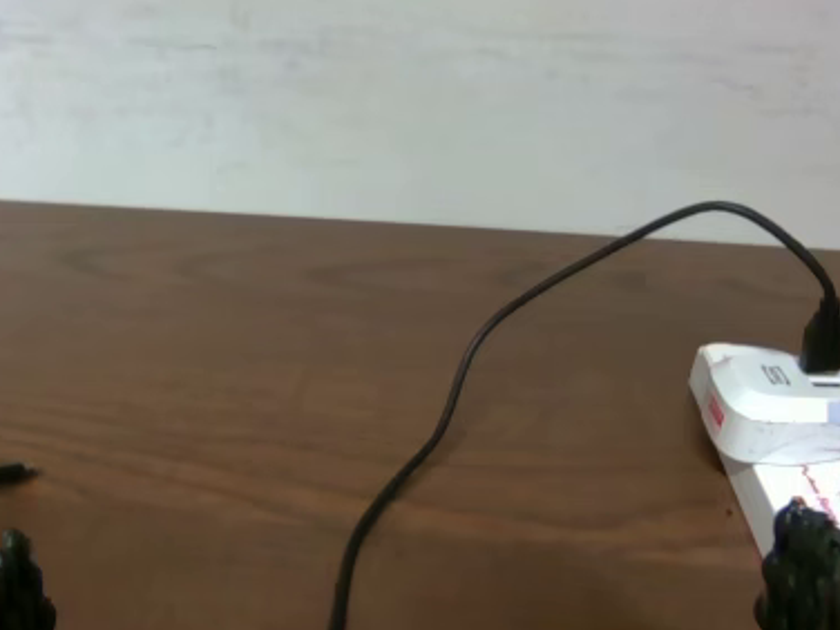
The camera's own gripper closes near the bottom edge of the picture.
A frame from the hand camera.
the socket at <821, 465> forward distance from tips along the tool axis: 7.7 in
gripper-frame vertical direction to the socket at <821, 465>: Down
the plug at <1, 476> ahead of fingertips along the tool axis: 8.5 in
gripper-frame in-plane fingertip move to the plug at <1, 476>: Left by 7.4 in and down by 5.3 in
